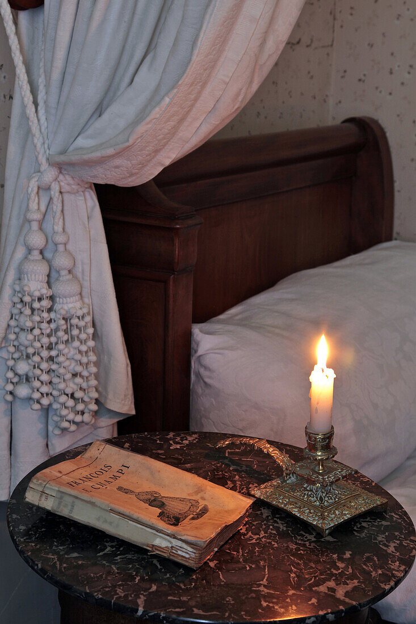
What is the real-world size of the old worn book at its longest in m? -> 0.173 m.
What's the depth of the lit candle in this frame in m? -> 0.868 m.
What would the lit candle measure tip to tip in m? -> 0.081 m.
